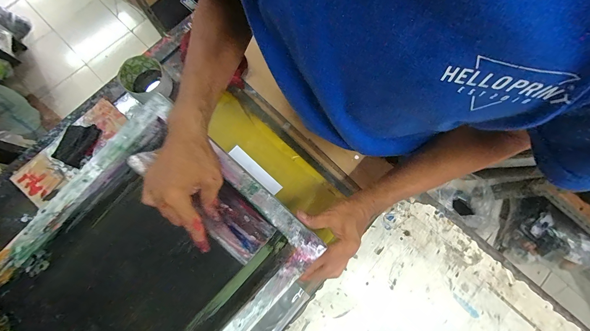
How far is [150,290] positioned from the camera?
415 mm

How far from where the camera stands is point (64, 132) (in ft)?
1.635

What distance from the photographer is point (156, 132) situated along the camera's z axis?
439 mm

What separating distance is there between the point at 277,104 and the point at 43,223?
0.426 m

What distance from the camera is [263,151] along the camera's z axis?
0.562 metres

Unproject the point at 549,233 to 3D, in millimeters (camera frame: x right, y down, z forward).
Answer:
(1031, 277, 1068)

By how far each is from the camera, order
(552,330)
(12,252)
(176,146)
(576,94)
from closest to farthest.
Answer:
1. (576,94)
2. (176,146)
3. (12,252)
4. (552,330)

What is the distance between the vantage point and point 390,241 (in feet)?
1.592

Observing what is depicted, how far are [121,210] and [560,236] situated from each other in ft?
4.960

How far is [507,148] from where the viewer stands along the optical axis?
342 millimetres

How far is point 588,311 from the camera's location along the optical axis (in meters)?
1.154

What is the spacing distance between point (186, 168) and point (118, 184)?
0.689ft

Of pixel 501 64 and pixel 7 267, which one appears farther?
pixel 7 267

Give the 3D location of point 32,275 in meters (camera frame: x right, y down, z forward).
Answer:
(-0.426, 0.179, 0.428)

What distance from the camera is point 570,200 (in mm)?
921

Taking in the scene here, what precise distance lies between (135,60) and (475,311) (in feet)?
2.537

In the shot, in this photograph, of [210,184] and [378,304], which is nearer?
[210,184]

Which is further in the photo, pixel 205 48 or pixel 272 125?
pixel 272 125

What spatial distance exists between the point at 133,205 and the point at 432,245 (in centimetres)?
53.4

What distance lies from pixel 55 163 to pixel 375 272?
0.615 m

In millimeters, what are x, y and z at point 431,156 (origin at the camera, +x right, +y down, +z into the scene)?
(202, -13, 389)

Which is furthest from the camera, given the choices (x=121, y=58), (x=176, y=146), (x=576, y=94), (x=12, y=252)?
(x=121, y=58)

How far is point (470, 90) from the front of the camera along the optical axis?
185mm
